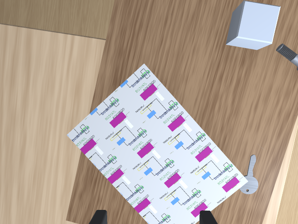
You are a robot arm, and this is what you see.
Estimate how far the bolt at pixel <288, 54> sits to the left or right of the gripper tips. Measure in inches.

7.1 in right.

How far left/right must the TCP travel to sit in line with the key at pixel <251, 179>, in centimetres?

14.5 cm right.

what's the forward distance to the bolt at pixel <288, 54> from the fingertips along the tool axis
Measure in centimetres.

About 17.1 cm.

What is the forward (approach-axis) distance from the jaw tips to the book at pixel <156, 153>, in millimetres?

About 153 mm.

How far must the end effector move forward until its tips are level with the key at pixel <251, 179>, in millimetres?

About 178 mm.

